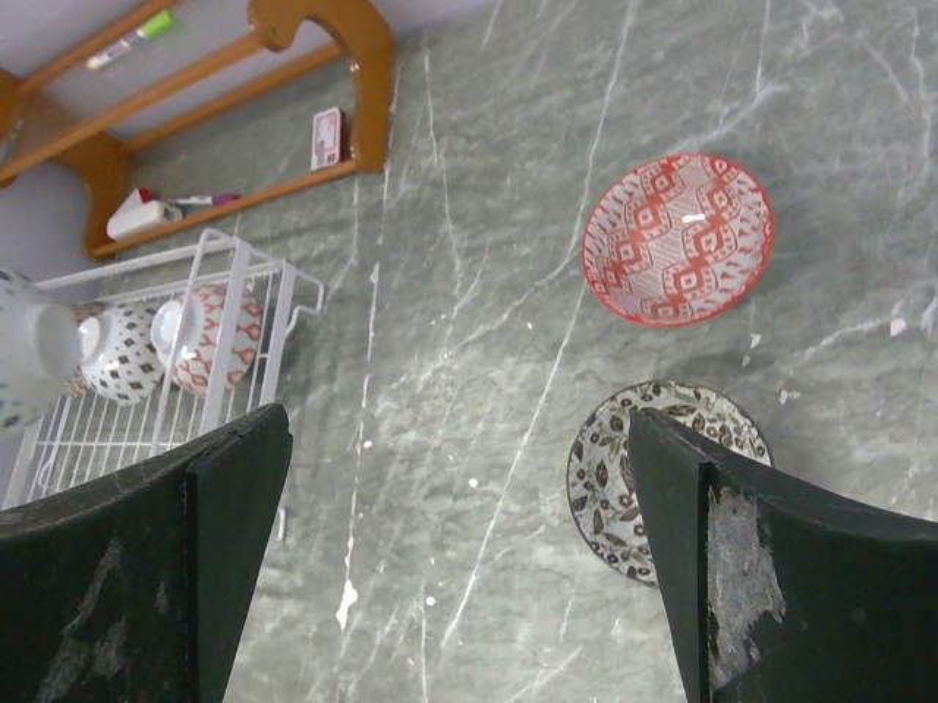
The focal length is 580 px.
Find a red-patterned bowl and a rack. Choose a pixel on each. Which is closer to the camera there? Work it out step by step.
Red-patterned bowl: at (679, 237), depth: about 41.0 cm
Rack: at (47, 131), depth: about 69.5 cm
Compare the depths: 41.0 < 69.5
Closer to the camera: red-patterned bowl
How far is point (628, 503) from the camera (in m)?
0.372
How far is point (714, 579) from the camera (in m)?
0.098
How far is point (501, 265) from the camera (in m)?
0.490
